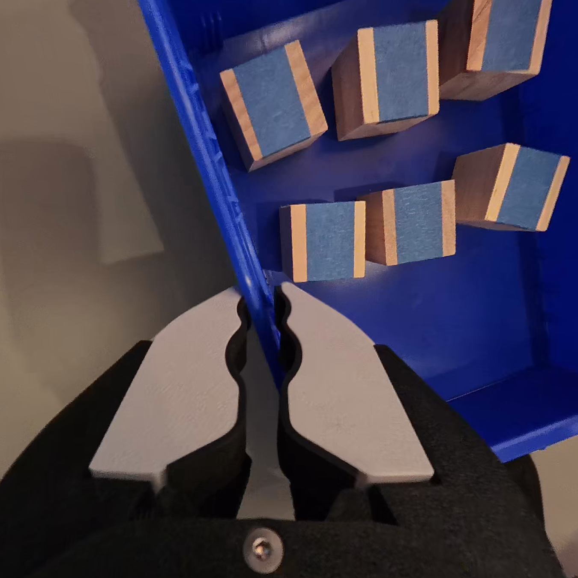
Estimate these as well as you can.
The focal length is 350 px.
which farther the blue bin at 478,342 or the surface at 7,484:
The blue bin at 478,342.
